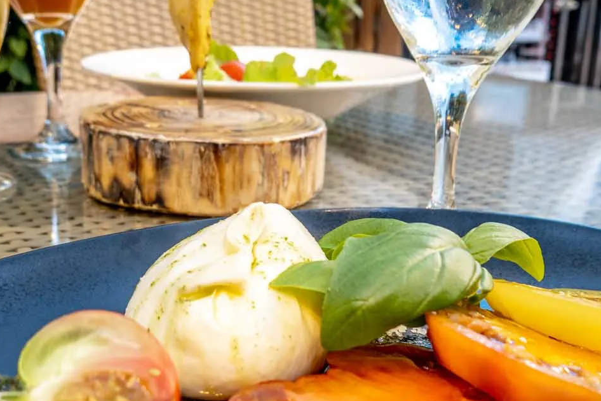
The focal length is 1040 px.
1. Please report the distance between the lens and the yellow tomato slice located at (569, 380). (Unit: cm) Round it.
26 cm
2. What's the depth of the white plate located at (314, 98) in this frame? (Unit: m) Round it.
0.67 m
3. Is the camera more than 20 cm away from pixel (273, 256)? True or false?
true
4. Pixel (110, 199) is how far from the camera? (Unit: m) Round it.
0.56 m
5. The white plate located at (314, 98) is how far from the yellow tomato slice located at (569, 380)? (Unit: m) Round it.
0.43 m
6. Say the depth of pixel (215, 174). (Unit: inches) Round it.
21 in
